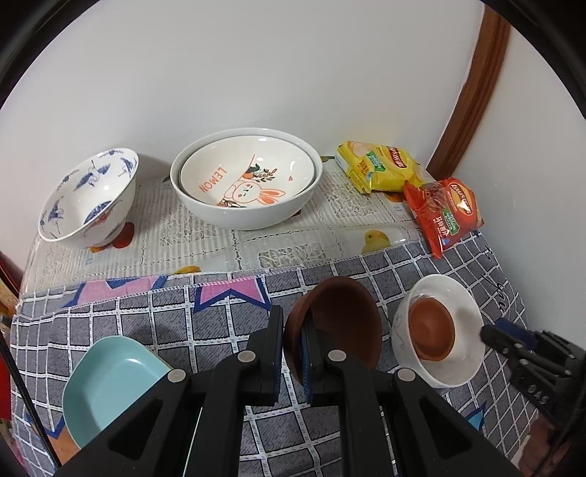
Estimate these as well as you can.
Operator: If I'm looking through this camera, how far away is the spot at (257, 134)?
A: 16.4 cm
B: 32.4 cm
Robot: B
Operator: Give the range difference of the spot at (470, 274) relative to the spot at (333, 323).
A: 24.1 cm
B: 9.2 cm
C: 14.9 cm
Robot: C
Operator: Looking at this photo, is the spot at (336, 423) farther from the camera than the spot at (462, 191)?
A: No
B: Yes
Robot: A
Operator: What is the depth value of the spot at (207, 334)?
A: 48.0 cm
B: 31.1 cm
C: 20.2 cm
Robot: C
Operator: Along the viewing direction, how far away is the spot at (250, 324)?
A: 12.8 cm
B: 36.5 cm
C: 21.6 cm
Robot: C
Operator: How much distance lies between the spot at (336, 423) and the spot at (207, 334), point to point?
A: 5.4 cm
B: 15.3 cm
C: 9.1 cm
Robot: B
